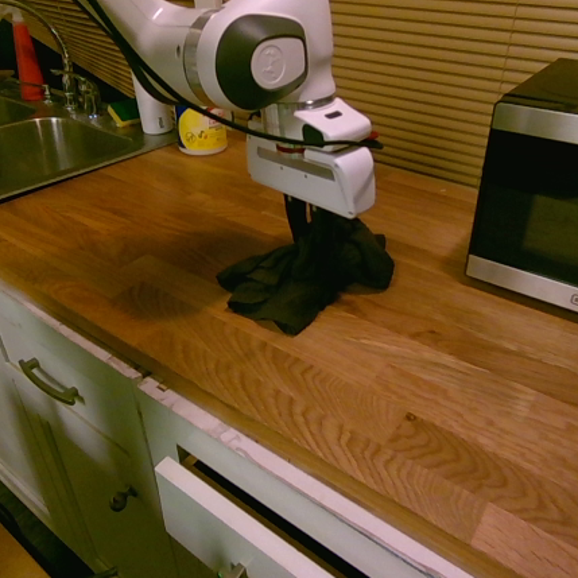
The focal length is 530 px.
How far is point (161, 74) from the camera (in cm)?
52.9
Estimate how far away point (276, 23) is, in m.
0.484
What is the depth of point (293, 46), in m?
0.502
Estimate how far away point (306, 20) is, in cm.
53.0
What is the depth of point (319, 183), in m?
0.605
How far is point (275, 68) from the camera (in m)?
0.495
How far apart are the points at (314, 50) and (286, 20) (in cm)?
5.9
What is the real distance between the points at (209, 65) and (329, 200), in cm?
20.1
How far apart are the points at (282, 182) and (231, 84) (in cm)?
19.6
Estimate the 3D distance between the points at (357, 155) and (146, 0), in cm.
25.8
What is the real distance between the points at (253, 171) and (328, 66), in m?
0.182
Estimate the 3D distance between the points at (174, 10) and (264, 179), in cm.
22.8
